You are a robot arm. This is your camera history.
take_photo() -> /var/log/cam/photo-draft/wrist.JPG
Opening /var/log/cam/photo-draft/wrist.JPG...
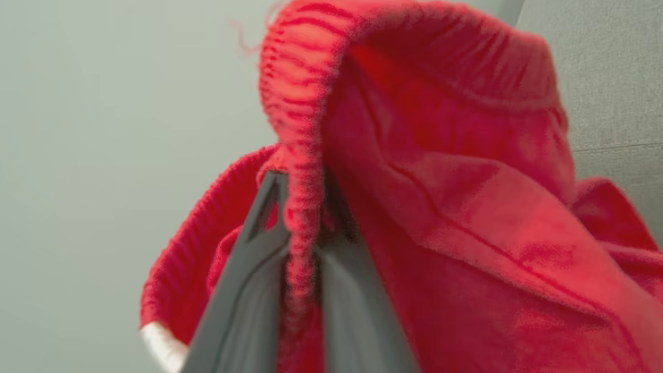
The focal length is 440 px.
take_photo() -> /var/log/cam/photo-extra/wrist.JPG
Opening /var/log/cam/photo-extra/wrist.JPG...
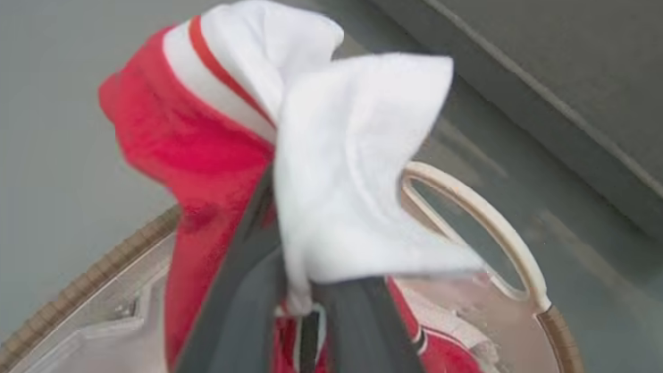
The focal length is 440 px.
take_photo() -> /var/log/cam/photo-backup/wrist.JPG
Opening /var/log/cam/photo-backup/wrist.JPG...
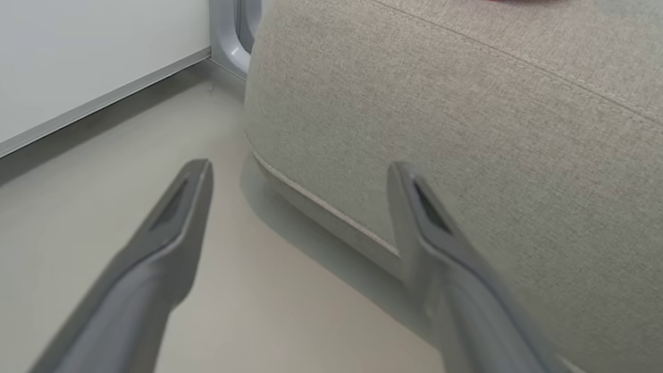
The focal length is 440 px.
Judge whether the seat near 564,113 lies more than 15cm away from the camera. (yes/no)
Yes.

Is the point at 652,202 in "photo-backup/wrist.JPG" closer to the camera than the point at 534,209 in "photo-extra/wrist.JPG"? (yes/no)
Yes.

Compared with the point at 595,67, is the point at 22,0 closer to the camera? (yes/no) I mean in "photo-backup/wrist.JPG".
No.

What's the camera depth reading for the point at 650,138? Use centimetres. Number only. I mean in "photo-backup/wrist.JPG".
29.9

